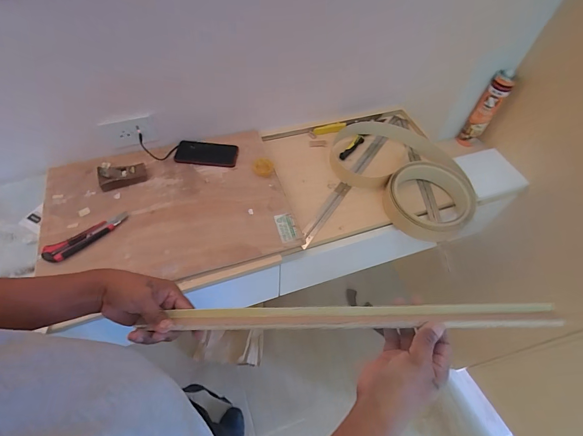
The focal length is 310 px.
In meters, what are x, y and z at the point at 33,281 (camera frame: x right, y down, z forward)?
(-0.340, 0.083, 0.411)

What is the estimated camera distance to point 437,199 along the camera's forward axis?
0.808m

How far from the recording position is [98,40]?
55.8cm

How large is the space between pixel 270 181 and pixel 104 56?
0.413 m

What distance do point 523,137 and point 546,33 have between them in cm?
28.3

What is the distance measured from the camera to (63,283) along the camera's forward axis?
42.2cm

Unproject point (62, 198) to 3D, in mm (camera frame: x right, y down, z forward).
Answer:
(-528, -45, 717)

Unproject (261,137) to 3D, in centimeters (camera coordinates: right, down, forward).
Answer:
(-8.6, -22.6, 87.8)

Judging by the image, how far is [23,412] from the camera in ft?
0.652

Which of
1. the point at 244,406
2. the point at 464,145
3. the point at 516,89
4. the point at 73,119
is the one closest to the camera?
the point at 73,119

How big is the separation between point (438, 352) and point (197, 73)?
25.36 inches

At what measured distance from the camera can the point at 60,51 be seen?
57.3 cm

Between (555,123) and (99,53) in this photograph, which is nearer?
(99,53)

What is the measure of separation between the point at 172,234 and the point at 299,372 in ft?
2.923

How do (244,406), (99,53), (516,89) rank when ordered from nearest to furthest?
(99,53), (516,89), (244,406)

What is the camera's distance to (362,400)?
1.107ft

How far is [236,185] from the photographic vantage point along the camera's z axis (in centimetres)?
76.7

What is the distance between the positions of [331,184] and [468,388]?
1.062m

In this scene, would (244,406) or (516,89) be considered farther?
(244,406)

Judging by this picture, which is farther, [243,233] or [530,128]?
[530,128]

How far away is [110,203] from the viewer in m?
0.717

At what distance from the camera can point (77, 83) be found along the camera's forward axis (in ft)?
2.057

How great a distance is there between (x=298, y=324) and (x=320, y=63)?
1.757 feet
